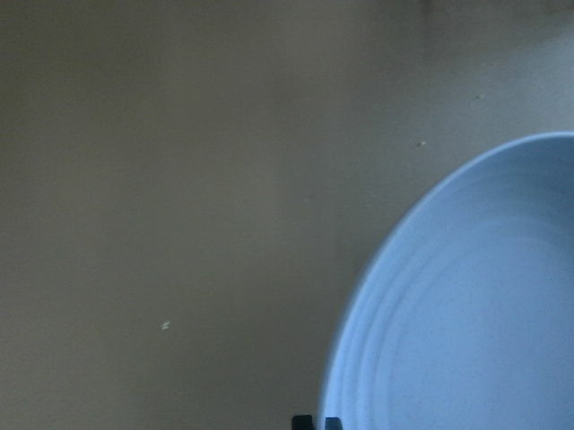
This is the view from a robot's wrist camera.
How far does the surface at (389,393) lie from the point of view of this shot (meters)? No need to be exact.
0.18 meters
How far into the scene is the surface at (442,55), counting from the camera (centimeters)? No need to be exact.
31 centimeters
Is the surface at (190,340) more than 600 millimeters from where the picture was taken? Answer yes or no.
No
